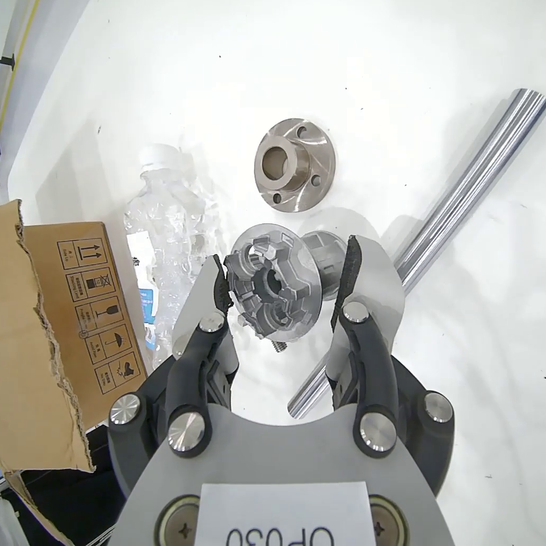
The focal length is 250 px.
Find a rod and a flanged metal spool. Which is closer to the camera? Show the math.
Rod: pixel (527, 106), depth ≈ 9.1 cm
Flanged metal spool: pixel (295, 162), depth ≈ 13.2 cm
Compare the depths: 9.1 < 13.2
Closer to the camera: rod
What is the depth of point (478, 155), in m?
0.106
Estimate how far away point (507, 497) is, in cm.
12.8
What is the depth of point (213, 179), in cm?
20.1
